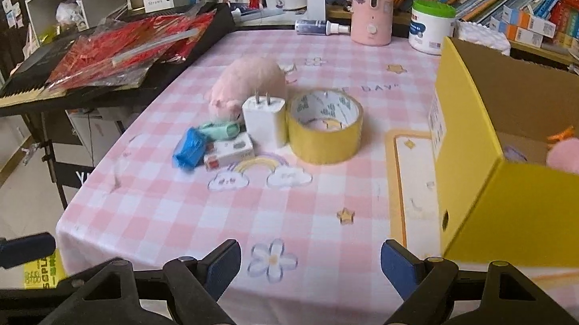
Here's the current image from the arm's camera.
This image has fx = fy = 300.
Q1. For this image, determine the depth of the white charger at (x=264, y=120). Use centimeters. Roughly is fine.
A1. 32cm

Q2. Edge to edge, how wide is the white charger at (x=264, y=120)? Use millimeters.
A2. 46mm

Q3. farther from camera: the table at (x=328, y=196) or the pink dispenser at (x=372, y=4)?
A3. the pink dispenser

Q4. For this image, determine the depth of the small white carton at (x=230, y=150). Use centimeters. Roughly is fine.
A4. 32cm

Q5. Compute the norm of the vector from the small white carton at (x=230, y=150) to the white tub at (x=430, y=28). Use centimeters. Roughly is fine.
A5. 45cm

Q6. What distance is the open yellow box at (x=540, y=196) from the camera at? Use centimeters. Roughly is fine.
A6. 15cm

